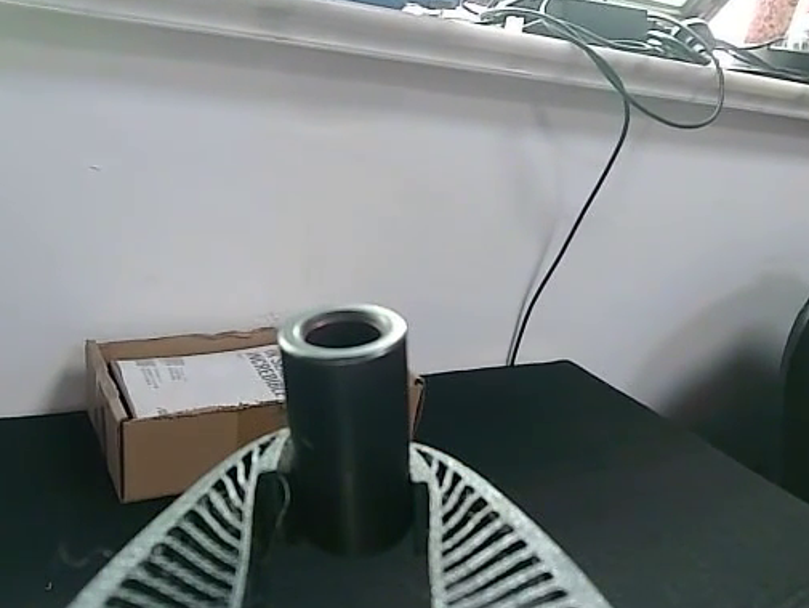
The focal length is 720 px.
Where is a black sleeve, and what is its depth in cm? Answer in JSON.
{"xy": [343, 419], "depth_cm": 11.3}
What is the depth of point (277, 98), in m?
0.463
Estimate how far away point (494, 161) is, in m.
0.559
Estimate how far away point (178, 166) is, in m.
0.449
